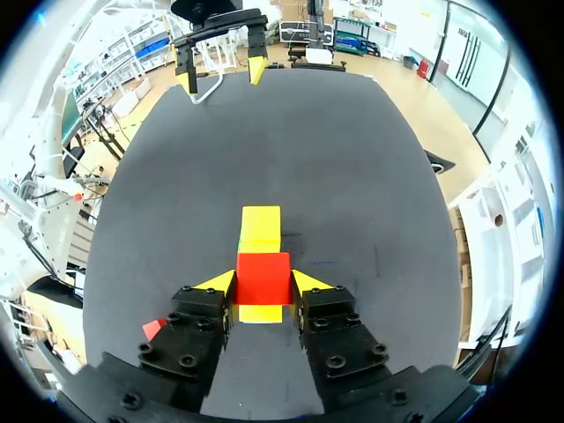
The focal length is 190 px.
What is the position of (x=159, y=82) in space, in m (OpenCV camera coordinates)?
(-2.049, -2.289, 2.434)

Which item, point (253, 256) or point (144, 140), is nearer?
point (253, 256)

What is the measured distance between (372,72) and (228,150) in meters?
3.138

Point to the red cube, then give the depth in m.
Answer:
[263,269], 0.107 m

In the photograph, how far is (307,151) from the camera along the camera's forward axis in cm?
28.6

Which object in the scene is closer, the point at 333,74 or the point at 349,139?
the point at 349,139

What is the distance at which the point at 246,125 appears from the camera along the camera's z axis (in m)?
0.328

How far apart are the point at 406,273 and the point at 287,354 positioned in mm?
181

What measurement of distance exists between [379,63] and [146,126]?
156.43 inches

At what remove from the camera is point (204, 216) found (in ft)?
0.812

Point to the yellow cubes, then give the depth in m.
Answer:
(262, 225), 0.142 m

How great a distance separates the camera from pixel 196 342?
0.166 feet

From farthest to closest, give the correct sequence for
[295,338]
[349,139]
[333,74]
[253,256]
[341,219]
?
[333,74], [349,139], [341,219], [295,338], [253,256]

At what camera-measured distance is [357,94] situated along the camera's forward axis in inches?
14.61

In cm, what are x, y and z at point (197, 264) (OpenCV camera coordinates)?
(-9.3, 7.6, 21.7)

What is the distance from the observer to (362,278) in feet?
0.634

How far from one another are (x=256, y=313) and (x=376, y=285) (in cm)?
16.0

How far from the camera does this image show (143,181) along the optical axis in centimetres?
29.0

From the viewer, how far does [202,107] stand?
1.244 ft
